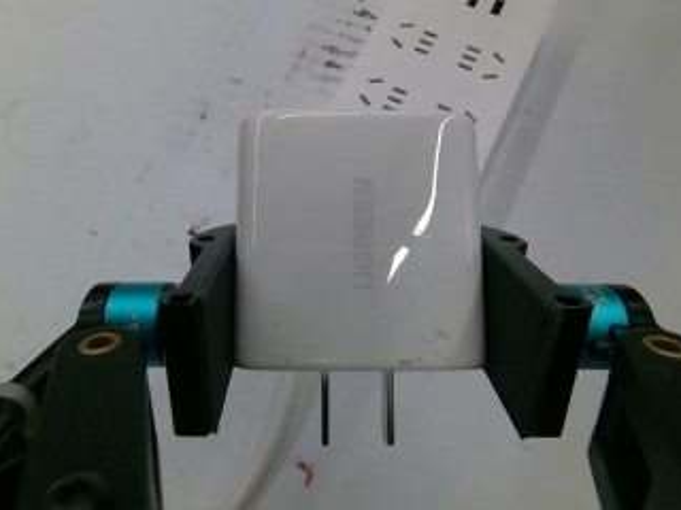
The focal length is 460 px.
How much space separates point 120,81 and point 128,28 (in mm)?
44

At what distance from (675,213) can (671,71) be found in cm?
9.4

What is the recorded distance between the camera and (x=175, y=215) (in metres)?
0.256

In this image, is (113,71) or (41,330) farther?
(113,71)

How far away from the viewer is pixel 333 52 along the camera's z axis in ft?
0.958

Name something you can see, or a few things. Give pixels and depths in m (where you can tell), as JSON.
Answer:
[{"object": "power strip", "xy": [439, 52], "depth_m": 0.256}, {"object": "white UGREEN charger", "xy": [360, 243]}]

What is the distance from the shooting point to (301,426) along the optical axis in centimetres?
22.0

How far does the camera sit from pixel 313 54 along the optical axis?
0.956 feet

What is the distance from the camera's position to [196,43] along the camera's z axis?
0.295m

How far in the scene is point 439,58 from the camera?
10.03 inches

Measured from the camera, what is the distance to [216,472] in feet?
0.699

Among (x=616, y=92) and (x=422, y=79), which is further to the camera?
(x=616, y=92)

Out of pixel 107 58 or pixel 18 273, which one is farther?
pixel 107 58

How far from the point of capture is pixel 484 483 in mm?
213

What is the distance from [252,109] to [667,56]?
25.3cm

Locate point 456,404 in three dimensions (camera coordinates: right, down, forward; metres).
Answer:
(0.055, 0.072, 0.224)

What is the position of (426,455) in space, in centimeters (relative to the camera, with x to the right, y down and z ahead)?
(4.0, 9.3, 21.7)

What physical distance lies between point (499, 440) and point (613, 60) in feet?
0.772
